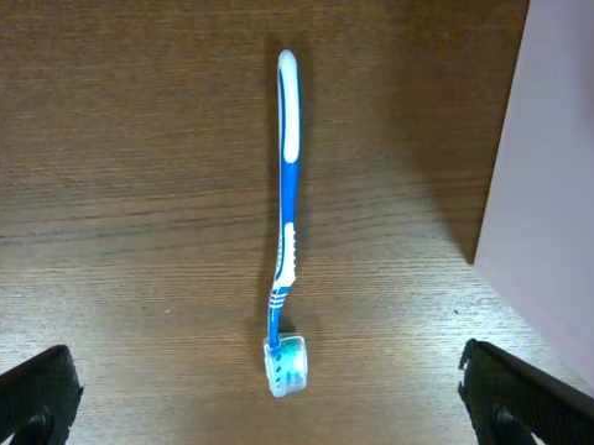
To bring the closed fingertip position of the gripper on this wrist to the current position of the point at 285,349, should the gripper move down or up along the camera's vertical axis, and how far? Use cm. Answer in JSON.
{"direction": "down", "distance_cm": 4.0}

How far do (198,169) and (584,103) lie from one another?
162mm

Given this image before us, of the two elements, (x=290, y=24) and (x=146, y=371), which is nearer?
(x=290, y=24)

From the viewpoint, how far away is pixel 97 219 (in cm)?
20.5

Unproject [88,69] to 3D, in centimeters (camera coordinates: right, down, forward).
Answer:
(-9.6, -7.0, 17.8)

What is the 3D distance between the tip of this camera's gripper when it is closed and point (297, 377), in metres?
0.16

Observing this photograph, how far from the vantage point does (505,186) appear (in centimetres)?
20.2

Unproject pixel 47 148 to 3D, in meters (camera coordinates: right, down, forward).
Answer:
(-0.123, -0.036, 0.190)

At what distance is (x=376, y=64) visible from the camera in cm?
18.9

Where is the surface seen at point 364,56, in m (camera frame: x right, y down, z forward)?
(0.031, -0.077, 0.187)

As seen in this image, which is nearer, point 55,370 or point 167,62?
point 55,370

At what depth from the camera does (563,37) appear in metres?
0.16

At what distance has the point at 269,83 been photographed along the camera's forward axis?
0.19m

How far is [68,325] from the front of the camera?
0.749 ft

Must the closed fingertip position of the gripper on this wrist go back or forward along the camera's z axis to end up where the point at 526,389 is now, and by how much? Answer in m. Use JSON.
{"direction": "back", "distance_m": 0.020}

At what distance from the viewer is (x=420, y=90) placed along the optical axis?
0.20 m

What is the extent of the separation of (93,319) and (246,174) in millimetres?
126

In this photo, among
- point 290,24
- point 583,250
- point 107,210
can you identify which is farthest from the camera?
point 107,210

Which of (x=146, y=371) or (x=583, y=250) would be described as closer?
(x=583, y=250)

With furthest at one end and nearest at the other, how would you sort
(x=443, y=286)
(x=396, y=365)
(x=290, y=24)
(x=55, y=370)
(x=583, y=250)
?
(x=396, y=365) → (x=443, y=286) → (x=290, y=24) → (x=583, y=250) → (x=55, y=370)

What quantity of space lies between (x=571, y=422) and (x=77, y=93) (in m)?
0.21

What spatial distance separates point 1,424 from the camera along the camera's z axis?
0.218ft

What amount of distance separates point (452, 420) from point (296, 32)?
0.27 meters

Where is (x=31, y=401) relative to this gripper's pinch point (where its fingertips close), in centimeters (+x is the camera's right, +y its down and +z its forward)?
(-4.5, 0.1, -2.1)

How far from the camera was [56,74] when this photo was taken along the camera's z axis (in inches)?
7.01

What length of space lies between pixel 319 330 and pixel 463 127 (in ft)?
0.45

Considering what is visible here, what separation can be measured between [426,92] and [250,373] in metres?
0.19
